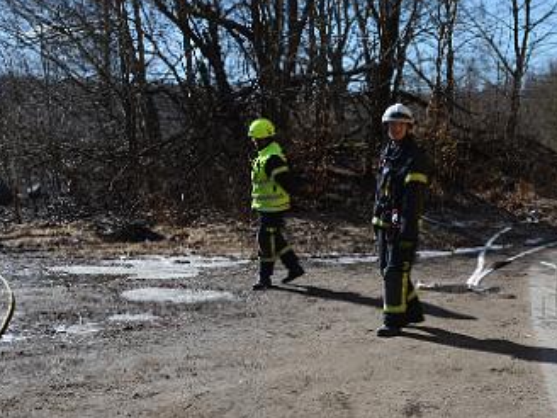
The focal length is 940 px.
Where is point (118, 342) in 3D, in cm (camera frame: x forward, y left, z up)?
(746, 128, -107)

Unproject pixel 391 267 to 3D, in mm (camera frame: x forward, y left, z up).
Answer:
(7716, -885, -464)

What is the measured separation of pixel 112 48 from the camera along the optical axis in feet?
59.0

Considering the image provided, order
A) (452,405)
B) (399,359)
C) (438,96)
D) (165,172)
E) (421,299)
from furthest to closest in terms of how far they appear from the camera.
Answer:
(438,96) → (165,172) → (421,299) → (399,359) → (452,405)

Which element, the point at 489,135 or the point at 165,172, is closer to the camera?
the point at 165,172

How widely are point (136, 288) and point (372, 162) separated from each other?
9.84 meters

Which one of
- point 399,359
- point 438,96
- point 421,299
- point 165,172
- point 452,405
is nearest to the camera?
point 452,405

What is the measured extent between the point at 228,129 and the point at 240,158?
704 mm

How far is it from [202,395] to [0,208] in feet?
44.3

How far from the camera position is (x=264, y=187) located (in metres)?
9.89

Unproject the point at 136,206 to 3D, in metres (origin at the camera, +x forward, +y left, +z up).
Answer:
(17.53, 2.67, 0.05)

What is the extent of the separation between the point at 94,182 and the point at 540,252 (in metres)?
8.44

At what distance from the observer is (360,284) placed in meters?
10.5

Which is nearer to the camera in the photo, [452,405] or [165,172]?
[452,405]

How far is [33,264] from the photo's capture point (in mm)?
12217

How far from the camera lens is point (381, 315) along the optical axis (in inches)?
344

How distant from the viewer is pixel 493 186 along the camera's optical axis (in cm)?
2126

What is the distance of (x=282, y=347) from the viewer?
7353mm

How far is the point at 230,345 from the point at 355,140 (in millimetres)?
13199

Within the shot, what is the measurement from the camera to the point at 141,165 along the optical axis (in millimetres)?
17873

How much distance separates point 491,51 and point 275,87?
47.3ft

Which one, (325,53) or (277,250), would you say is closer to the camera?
(277,250)

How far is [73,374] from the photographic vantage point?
6.37 metres
